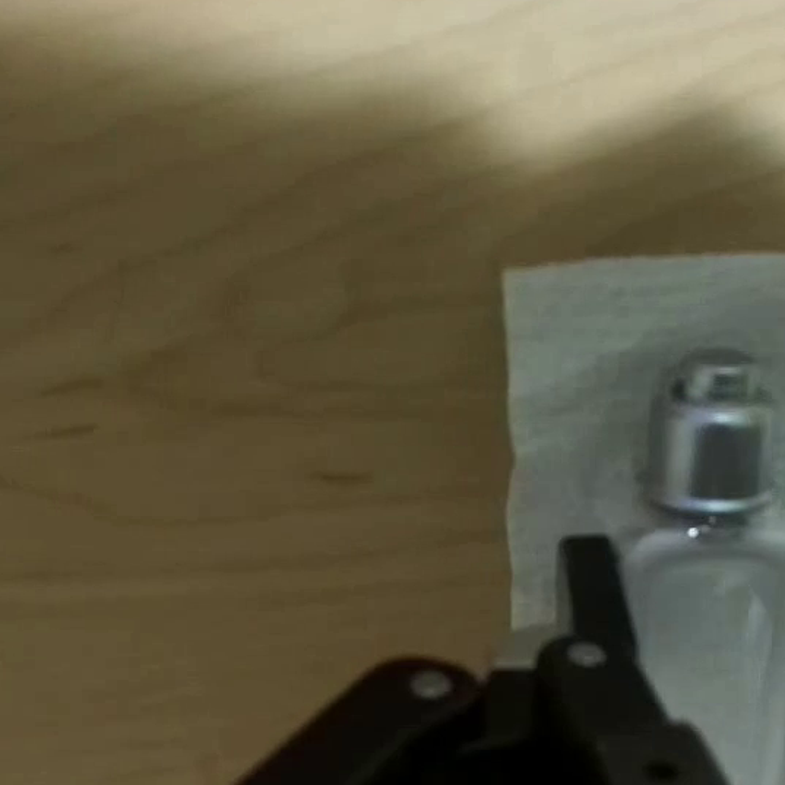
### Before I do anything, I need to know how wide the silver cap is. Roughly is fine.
~18 millimeters.

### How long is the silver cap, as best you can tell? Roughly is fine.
~26 millimeters.

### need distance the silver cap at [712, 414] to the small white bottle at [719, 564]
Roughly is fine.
~22 millimeters.

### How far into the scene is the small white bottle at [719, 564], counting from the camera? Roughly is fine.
~157 millimeters.

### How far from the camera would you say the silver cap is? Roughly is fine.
~157 millimeters.

